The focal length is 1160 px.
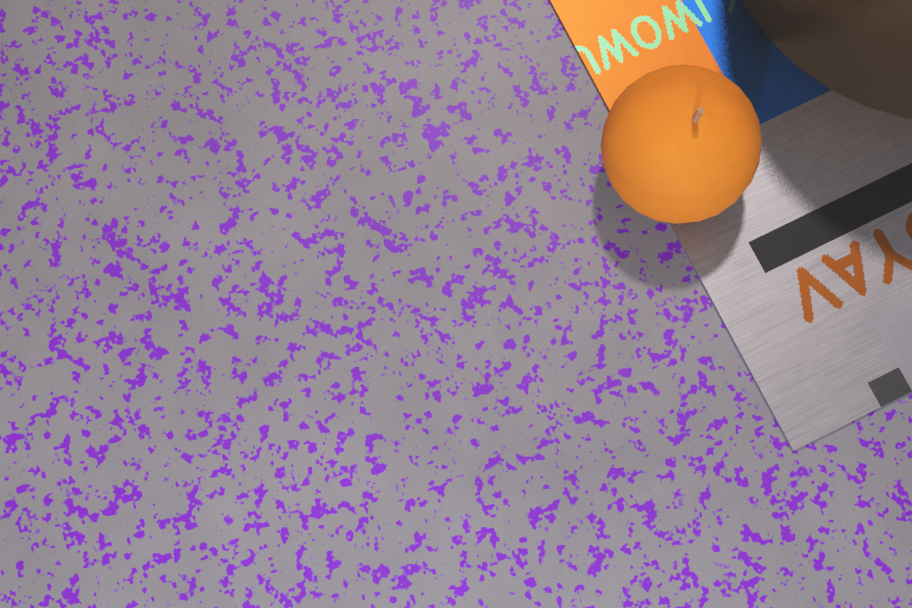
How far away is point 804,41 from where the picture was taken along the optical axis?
47.8 cm

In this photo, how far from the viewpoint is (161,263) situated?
485mm

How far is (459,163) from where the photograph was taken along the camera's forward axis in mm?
492

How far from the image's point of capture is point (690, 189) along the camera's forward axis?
0.438 m

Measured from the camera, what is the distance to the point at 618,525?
0.464 m

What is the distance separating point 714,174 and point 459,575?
0.606 ft

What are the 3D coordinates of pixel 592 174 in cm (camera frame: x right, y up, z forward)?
(5.8, 5.5, 49.1)

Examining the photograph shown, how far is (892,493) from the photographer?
1.529 feet

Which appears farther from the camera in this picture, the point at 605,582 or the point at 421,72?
the point at 421,72

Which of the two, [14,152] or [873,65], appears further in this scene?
[14,152]

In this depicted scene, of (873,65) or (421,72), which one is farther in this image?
(421,72)

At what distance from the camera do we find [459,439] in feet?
1.544

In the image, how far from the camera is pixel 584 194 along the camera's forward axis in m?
0.490

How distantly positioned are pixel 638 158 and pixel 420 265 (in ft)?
0.336

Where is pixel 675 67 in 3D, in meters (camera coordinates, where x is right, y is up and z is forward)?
(0.085, 0.091, 0.449)

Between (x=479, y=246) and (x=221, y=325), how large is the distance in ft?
0.365

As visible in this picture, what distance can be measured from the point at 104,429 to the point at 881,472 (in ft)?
1.030

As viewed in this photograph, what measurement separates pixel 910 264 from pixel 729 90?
11.4 cm

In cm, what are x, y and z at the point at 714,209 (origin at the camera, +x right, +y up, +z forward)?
(10.0, 3.7, 45.0)

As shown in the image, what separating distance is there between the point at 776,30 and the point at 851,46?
0.041m

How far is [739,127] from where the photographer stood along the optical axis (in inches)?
17.21
